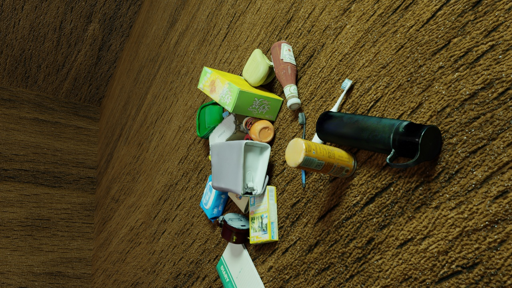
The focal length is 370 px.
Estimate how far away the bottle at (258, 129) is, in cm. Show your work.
Edges: (242, 126), (273, 126)
Actual size ≈ 8.7 cm
Size in pixels = 273 - 242 = 31 px
Depth = focal length × actual size / size in pixels = 370 × 8.7 / 31 = 103.8 cm
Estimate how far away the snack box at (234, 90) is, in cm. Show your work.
Edges: (199, 76), (277, 116)
Actual size ≈ 24.5 cm
Size in pixels = √((277 - 199)² + (116 - 76)²) = 88 px
Depth = focal length × actual size / size in pixels = 370 × 24.5 / 88 = 103.0 cm
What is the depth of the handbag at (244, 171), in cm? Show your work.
Edges: (209, 153), (270, 153)
Actual size ≈ 16.5 cm
Size in pixels = 270 - 209 = 61 px
Depth = focal length × actual size / size in pixels = 370 × 16.5 / 61 = 100.1 cm
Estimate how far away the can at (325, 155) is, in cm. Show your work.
Edges: (285, 150), (355, 167)
Actual size ≈ 14.3 cm
Size in pixels = √((355 - 285)² + (167 - 150)²) = 72 px
Depth = focal length × actual size / size in pixels = 370 × 14.3 / 72 = 73.5 cm
